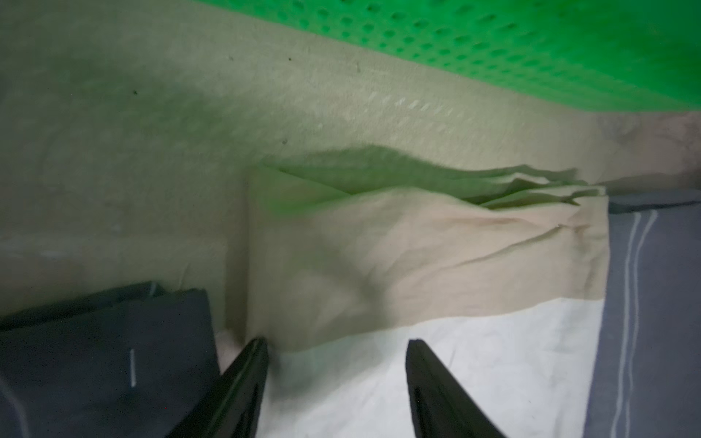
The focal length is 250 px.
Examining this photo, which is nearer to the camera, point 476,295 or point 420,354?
point 420,354

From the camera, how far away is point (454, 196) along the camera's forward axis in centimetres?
12.8

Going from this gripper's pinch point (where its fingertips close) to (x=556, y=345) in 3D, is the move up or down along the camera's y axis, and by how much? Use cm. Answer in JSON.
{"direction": "down", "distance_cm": 2.8}

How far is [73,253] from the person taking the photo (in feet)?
0.281

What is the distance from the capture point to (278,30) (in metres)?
0.096

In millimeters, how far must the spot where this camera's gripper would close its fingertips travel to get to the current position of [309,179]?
66

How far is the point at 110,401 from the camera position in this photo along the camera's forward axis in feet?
0.262

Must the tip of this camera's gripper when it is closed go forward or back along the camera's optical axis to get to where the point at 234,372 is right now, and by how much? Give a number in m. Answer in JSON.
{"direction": "back", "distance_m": 0.022}

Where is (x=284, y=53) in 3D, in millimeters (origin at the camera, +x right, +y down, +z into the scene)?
(-22, -59, 97)

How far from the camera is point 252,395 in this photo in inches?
2.81

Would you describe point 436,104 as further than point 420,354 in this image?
Yes

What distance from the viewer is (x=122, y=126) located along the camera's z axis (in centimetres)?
8.5

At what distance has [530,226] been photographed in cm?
13.7

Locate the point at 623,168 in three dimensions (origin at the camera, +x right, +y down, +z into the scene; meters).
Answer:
(0.193, -0.028, 0.167)

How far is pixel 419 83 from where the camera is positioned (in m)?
0.115

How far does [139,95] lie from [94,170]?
0.095ft

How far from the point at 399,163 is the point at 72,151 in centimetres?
12.4

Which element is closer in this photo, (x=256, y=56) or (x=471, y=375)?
(x=256, y=56)

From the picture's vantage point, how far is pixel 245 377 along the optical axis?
0.073 m

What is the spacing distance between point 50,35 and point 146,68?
2.6cm

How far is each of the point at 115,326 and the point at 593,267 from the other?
243 mm

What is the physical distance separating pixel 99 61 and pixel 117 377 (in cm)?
9.9

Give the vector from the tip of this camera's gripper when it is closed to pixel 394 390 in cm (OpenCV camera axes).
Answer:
(2.7, 3.2, 2.7)

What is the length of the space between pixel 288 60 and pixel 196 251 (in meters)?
0.080

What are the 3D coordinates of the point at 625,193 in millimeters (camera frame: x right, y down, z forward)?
(200, -13, 171)
